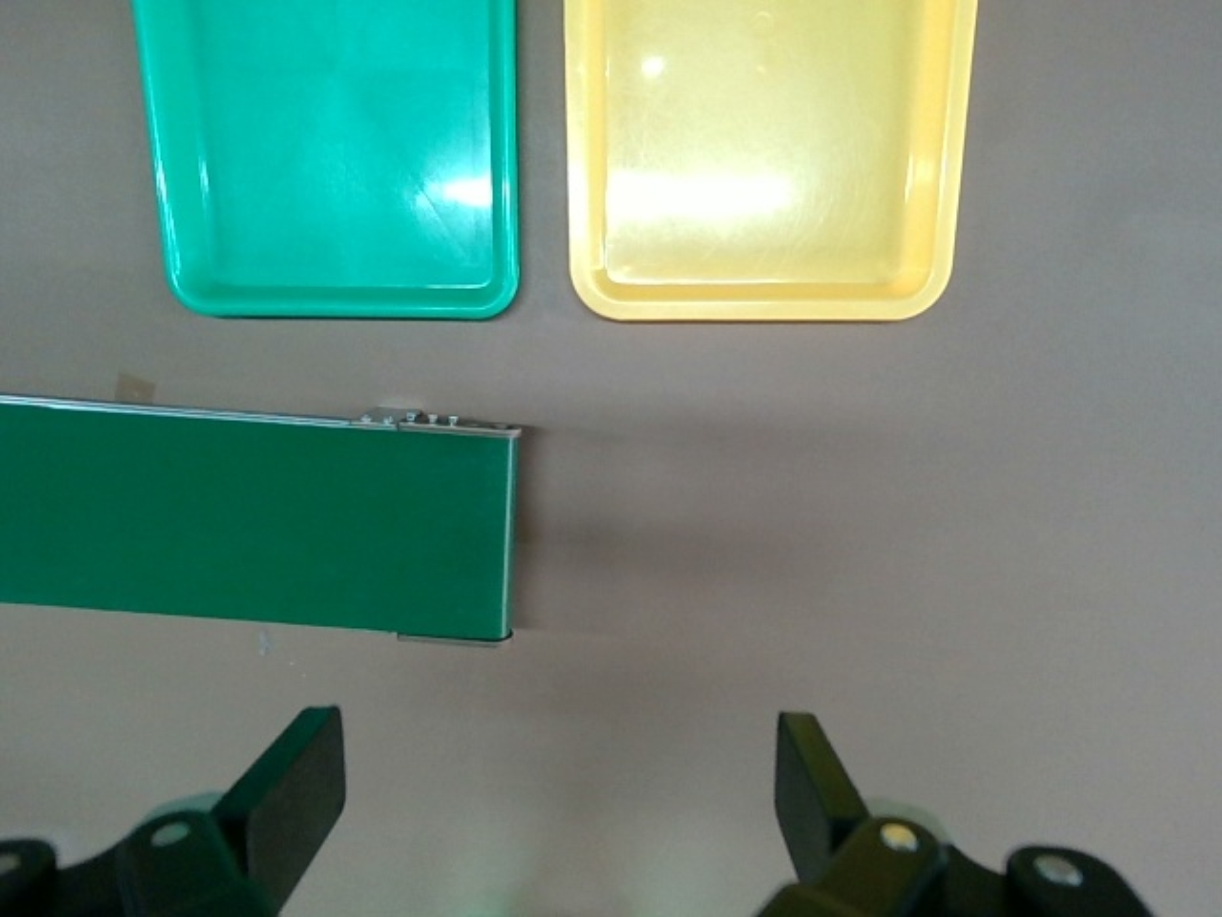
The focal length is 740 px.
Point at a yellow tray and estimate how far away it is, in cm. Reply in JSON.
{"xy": [766, 148], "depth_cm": 51.7}
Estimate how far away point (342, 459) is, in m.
0.505
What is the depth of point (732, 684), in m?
0.608
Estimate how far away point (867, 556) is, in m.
0.581
